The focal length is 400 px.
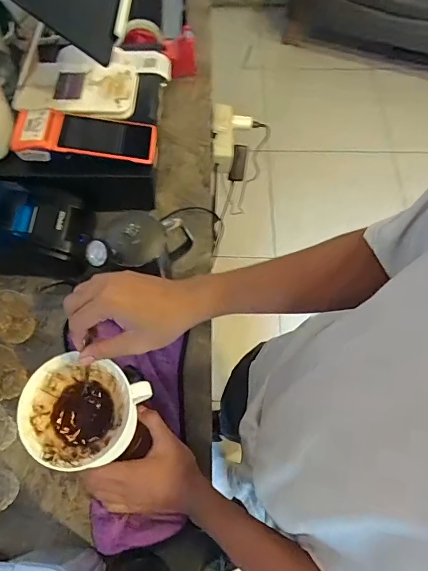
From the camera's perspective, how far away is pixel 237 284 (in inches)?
16.72

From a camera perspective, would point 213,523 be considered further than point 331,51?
No

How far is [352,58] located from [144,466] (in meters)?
2.50

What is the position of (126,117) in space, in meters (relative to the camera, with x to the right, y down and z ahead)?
(-0.147, -0.279, 0.643)

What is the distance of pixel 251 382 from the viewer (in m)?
0.61

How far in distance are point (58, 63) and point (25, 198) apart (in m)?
0.26

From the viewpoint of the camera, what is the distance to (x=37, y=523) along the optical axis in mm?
516

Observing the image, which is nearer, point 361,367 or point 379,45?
point 361,367

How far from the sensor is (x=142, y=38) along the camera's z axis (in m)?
0.77

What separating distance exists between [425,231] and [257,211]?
6.261 feet

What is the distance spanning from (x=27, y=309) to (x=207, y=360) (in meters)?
0.30

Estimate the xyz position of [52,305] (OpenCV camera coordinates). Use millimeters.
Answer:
(-271, 33, 644)

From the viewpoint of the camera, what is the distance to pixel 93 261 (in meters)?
0.50

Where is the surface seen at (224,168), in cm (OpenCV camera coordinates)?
(1.9, -24.8, 83.9)

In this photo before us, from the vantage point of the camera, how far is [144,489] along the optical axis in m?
0.48

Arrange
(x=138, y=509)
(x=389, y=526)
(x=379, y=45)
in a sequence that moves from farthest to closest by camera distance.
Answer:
(x=379, y=45), (x=138, y=509), (x=389, y=526)

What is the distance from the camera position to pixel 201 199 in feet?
2.45

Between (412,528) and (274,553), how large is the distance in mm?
232

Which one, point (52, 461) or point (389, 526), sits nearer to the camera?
point (389, 526)

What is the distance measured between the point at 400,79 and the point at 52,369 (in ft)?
8.86

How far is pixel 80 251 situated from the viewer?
0.62m

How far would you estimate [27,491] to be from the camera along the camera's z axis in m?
0.52

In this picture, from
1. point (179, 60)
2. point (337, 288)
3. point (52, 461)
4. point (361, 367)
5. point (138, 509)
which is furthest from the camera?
point (179, 60)
